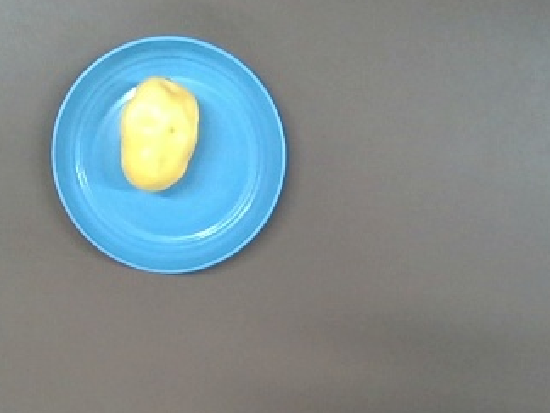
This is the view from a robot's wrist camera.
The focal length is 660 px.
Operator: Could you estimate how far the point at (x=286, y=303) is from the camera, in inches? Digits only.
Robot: 24.2
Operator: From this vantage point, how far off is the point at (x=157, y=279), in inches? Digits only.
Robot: 23.5
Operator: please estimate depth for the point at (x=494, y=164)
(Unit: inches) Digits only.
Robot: 24.4
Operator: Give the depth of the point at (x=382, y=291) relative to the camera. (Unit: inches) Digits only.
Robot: 24.5
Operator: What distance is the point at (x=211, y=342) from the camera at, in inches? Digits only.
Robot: 24.0
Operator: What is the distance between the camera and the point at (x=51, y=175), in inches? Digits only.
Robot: 22.7
